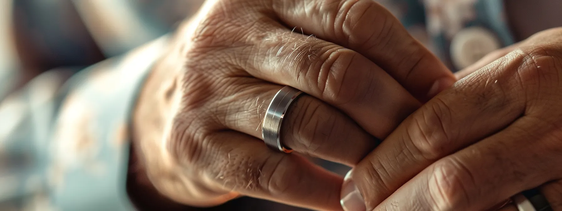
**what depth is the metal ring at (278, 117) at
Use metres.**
0.136 metres

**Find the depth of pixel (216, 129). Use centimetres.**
15.4 centimetres

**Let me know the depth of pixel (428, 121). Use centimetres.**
13.1 centimetres

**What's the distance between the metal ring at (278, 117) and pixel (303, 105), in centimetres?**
0.9 centimetres

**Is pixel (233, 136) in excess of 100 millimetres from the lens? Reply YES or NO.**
YES

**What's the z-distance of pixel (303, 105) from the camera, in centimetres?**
13.8 centimetres

